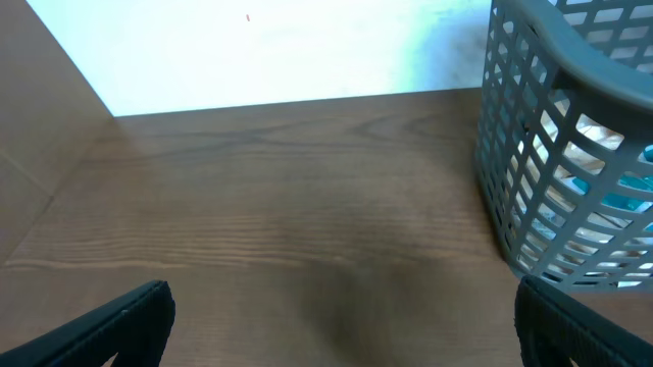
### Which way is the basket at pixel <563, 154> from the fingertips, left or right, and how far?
Right 16.0 centimeters

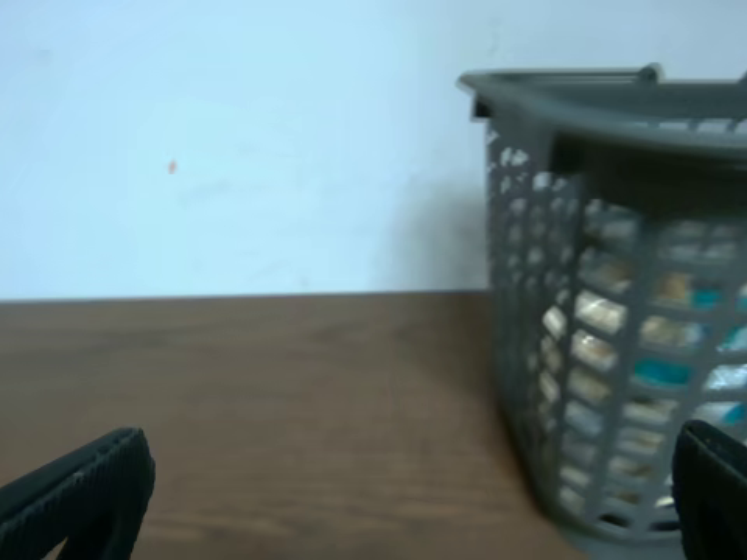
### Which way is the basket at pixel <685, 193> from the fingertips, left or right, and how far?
Right 10.9 centimeters

